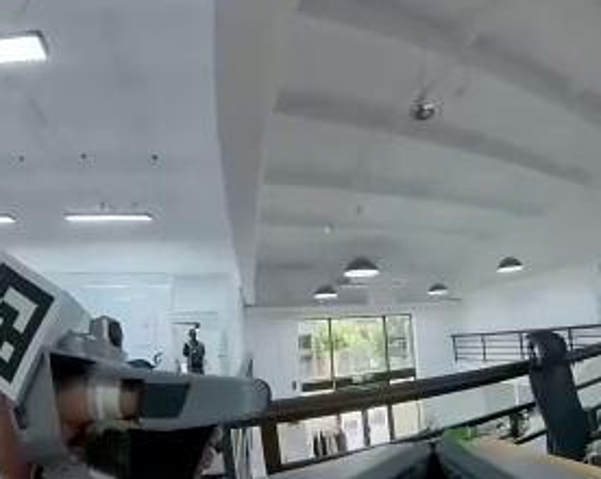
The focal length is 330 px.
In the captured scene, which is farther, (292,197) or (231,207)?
(292,197)

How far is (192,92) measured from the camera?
3.62 meters

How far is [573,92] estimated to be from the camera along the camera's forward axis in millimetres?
2633

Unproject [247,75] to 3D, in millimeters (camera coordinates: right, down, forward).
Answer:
(-225, -605, 1260)

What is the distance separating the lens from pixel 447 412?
7.91 meters

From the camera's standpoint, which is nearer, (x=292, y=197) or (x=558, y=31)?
(x=558, y=31)

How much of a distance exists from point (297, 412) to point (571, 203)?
6.56 m

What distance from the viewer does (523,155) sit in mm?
4013

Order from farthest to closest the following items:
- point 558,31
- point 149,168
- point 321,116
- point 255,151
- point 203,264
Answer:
point 203,264 → point 149,168 → point 321,116 → point 558,31 → point 255,151

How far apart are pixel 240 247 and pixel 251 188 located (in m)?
1.42

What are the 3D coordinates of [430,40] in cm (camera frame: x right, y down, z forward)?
(93.1, -169.9, 243.6)

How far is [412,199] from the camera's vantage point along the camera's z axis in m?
5.36

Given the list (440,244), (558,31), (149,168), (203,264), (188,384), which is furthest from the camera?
(440,244)

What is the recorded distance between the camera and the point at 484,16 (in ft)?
7.07

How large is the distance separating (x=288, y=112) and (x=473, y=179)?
317.4cm

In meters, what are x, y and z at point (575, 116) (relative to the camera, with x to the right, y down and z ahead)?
(2.907, -1.551, 2.746)

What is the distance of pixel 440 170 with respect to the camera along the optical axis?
4.77 meters

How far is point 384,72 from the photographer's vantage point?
3.08 metres

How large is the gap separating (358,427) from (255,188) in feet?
27.14

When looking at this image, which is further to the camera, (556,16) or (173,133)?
(173,133)

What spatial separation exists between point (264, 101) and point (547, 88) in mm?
3020

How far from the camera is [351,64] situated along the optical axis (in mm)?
3043

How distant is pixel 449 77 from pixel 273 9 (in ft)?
8.65
